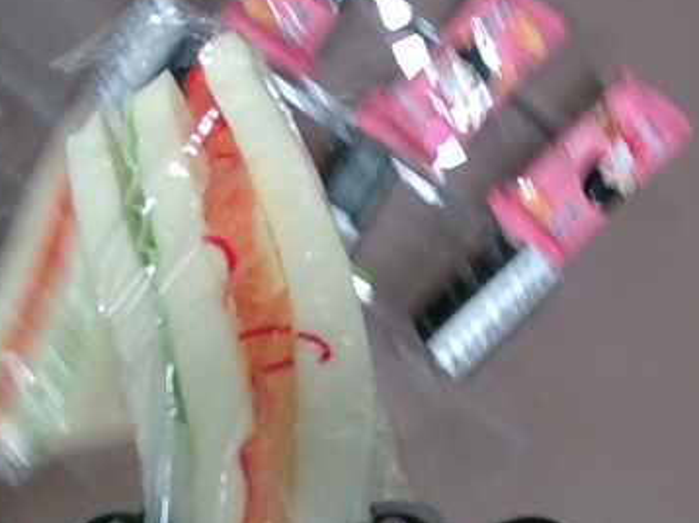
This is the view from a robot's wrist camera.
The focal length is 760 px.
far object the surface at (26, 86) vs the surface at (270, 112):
surface at (26, 86)
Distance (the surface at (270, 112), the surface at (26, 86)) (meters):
0.39
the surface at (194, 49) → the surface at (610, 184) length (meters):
0.25
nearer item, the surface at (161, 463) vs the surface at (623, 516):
surface at (161, 463)
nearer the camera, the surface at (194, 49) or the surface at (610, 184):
surface at (194, 49)
